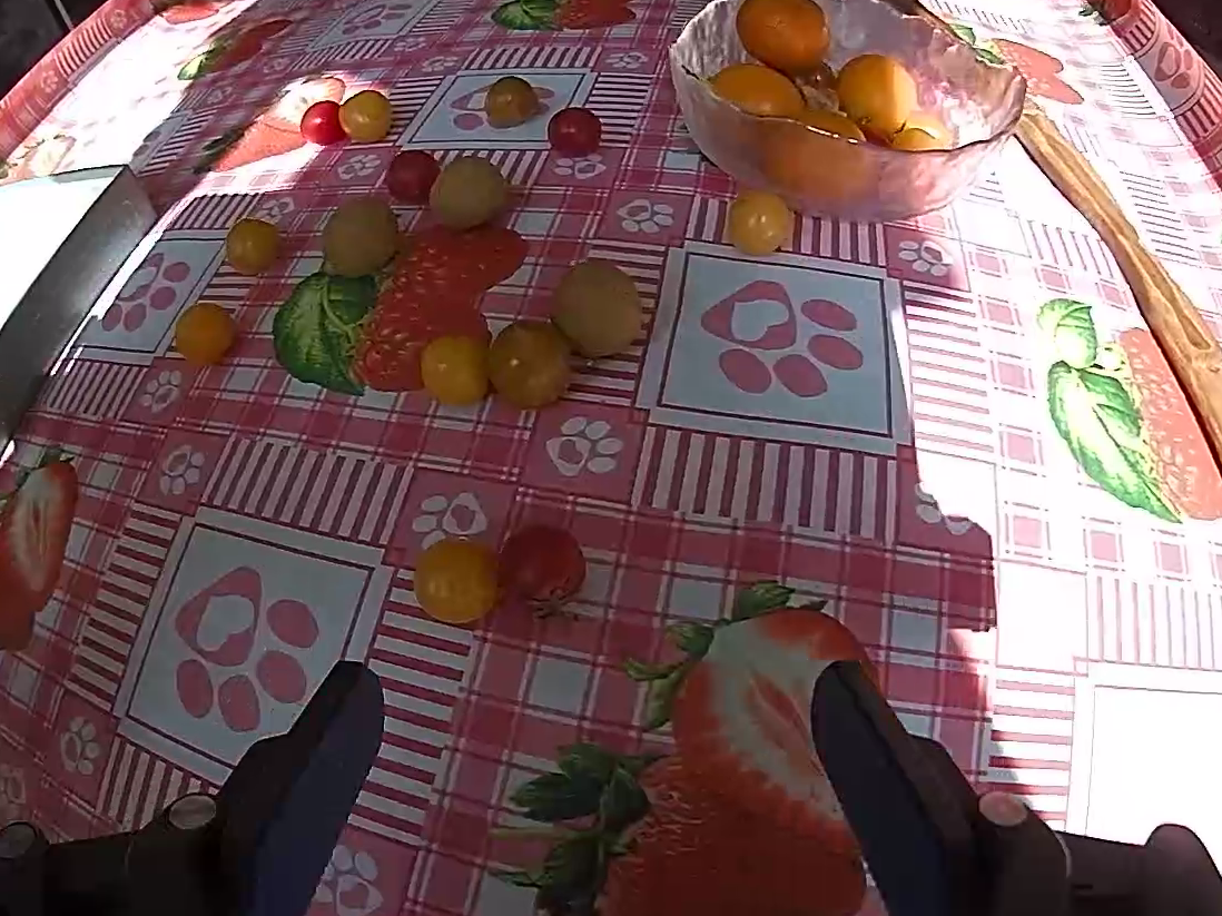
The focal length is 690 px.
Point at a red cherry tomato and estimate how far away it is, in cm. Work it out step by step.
Location: (541, 560)
Endpoints: (507, 541), (579, 590)
Size in pixels = sqrt((579 - 507)^2 + (590 - 541)^2) = 87 px
Actual size: about 2.0 cm
Distance from the camera = focal length * actual size / size in pixels = 690 * 2.0 / 87 = 15.9 cm
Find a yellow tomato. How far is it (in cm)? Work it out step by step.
Location: (454, 575)
Endpoints: (455, 539), (455, 624)
Size in pixels = 624 - 539 = 85 px
Actual size: about 1.9 cm
Distance from the camera = focal length * actual size / size in pixels = 690 * 1.9 / 85 = 15.4 cm
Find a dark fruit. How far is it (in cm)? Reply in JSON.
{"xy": [411, 173], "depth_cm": 22.3}
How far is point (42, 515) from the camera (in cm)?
18.9
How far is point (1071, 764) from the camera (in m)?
0.128
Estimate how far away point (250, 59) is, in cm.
34.3
